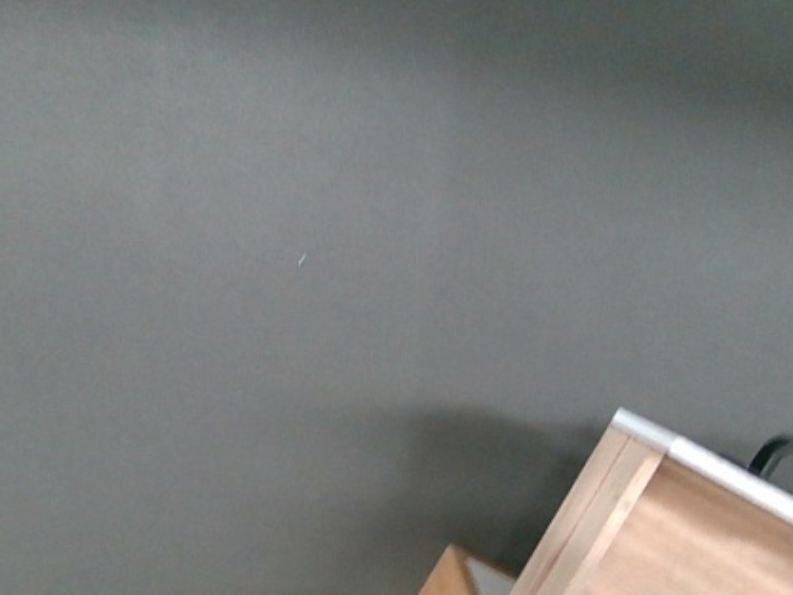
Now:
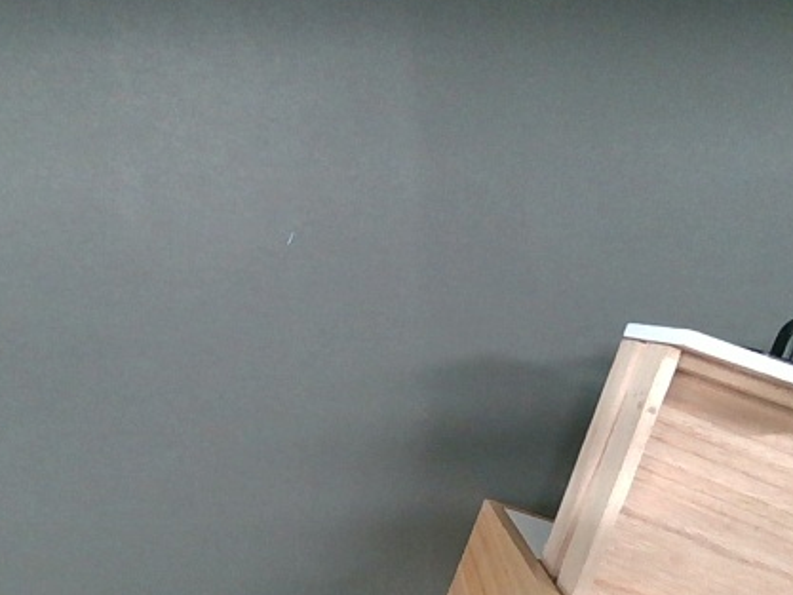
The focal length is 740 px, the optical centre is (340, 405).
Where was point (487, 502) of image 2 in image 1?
[450, 548]
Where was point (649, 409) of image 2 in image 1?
[624, 502]
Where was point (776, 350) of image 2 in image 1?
[756, 465]
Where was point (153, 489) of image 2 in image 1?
[123, 481]
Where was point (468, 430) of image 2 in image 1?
[444, 476]
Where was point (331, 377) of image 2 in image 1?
[319, 401]
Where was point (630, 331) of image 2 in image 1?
[619, 420]
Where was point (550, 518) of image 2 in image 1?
[510, 577]
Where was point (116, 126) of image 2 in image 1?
[147, 116]
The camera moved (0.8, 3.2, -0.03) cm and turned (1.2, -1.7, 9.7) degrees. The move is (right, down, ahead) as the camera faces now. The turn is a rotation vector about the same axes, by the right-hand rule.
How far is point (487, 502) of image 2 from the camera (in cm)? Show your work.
Same point in image 1: (450, 548)
Lens distortion: small
Without the rotation = (450, 548) rotated by (-1.2, 1.7, -9.7) degrees = (497, 542)
Parallax in y = 542 - 502 = 40 px
Pixels from centre = 542 - 405 = 137 px
Depth = (focal length · move down - pixels from centre · move ahead) / parallax = (740 · 3.2 - 137 · (-0.03)) / 40 = (2368 - (-4.11)) / 40 = 2372.11 / 40 = 59.3 cm
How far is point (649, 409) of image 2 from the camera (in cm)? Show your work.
Same point in image 1: (624, 502)
Lens distortion: small
Without the rotation = (624, 502) rotated by (-1.2, 1.7, -9.7) degrees = (664, 467)
Parallax in y = 467 - 409 = 58 px
Pixels from centre = 467 - 405 = 62 px
Depth = (focal length · move down - pixels from centre · move ahead) / parallax = (740 · 3.2 - 62 · (-0.03)) / 58 = (2368 - (-1.86)) / 58 = 2369.86 / 58 = 40.9 cm
